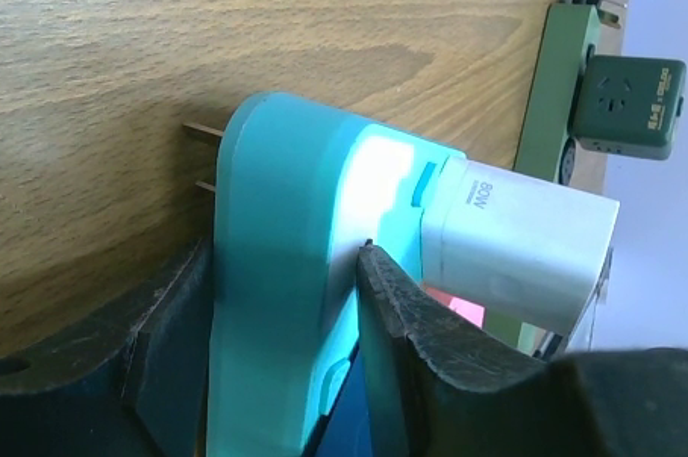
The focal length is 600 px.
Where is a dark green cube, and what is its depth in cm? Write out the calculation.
Position in the image: (629, 99)
Edges: (622, 155), (634, 57)
Size in the image = √((634 - 622)² + (155 - 57)²) = 99 px
True size ≈ 6.3 cm
Distance from the camera = focal length × true size / size in the image = 600 × 6.3 / 99 = 38.2 cm
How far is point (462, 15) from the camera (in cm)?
29.2
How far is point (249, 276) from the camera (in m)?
0.14
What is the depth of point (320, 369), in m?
0.14
